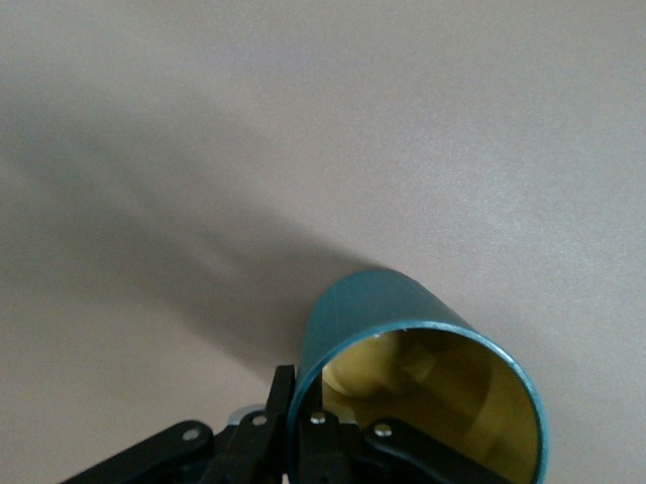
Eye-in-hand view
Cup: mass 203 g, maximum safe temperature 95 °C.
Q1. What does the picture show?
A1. A black robotic gripper is at a cup-like object, blue outside and yellow inside, against a plain pale surface.

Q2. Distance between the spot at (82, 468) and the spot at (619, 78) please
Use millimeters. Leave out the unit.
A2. 365

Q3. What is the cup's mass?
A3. 203 g

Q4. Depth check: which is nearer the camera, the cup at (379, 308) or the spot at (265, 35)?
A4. cup at (379, 308)

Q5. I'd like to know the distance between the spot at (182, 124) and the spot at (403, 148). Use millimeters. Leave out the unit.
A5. 111

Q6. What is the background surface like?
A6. Plain, pale greyish surface

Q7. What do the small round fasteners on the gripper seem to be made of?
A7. They seem to be made of shiny metal.

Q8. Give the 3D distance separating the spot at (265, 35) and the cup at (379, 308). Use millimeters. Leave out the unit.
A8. 141

